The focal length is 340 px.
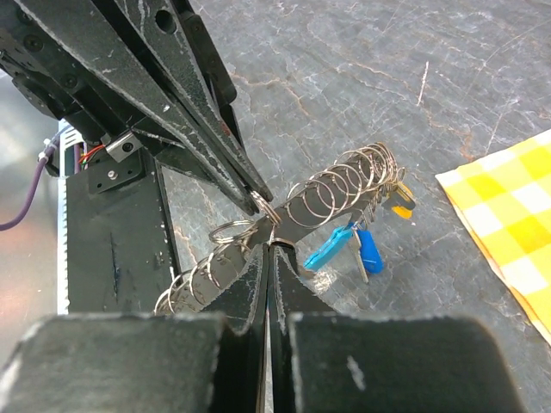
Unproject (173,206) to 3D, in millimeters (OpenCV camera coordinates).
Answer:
(-110, 0, 367)

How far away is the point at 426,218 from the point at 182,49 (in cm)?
24.8

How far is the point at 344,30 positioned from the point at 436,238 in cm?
30.2

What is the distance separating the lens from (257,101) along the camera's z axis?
413 mm

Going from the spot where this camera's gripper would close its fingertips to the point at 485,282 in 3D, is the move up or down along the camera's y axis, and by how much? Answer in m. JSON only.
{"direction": "down", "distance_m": 0.038}

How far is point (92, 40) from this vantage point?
12.4 cm

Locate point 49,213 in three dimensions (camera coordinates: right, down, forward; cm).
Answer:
(-27.2, 0.8, 40.5)

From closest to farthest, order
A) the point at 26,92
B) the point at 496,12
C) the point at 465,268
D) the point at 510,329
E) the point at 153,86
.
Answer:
the point at 153,86, the point at 510,329, the point at 465,268, the point at 26,92, the point at 496,12

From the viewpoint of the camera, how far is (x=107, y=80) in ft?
0.42

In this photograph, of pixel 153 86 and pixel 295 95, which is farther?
pixel 295 95

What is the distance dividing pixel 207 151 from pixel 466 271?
238mm

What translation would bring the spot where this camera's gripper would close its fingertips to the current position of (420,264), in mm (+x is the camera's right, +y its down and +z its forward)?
(124, 27, 130)

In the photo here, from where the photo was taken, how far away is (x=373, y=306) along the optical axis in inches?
10.74

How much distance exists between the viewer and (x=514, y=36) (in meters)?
0.37

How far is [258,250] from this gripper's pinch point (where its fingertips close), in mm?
11

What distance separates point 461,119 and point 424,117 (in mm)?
35

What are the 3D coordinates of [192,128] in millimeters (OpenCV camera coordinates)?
(-32, -31, 132)

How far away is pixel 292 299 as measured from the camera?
89 mm

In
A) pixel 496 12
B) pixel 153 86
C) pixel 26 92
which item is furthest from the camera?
pixel 496 12

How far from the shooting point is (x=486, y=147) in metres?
0.31

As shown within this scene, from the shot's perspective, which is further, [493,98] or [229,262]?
[493,98]

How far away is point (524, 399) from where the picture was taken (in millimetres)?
224

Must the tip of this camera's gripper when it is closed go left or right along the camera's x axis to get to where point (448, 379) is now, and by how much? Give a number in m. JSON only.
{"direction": "right", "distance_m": 0.018}

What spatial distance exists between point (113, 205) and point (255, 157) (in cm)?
17.2

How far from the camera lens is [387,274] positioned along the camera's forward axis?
0.28 metres

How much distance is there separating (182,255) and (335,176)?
0.22m
